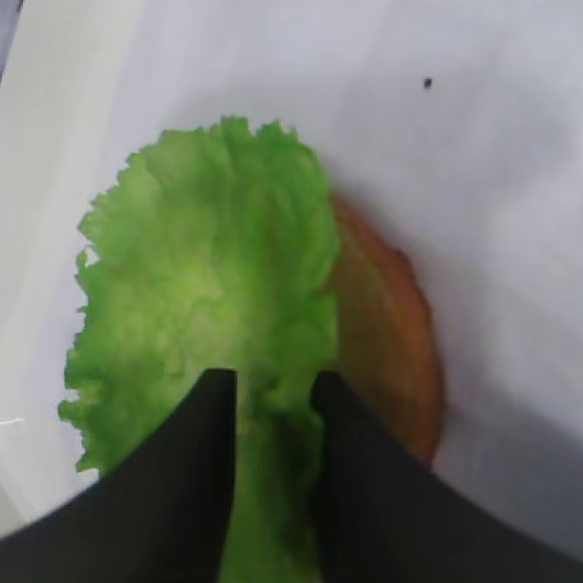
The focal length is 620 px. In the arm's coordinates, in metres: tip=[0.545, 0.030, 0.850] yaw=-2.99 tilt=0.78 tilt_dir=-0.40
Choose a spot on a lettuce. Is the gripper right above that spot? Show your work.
Lettuce: at (203, 269)
Going straight down, the gripper lands at: (277, 402)
Offset right in the picture ≈ -0.016 m
Offset up in the picture ≈ 0.027 m
Picture right, in the arm's axes = (cos(yaw), sin(yaw)) = (cos(-2.99), sin(-2.99)) = (-0.989, -0.151)
Picture up, in the arm's axes = (-sin(yaw), cos(yaw)) = (0.151, -0.989)
Move = offset right × picture right + offset up × picture up = -0.016 × (-0.989, -0.151) + 0.027 × (0.151, -0.989) = (0.020, -0.024) m
Target = tip + move = (0.545, 0.030) + (0.020, -0.024) = (0.565, 0.006) m
Length of the move = √(0.020² + (-0.024)²) = 0.031 m
Lined up (within 0.02 m)? 0.031 ≥ 0.02, so no
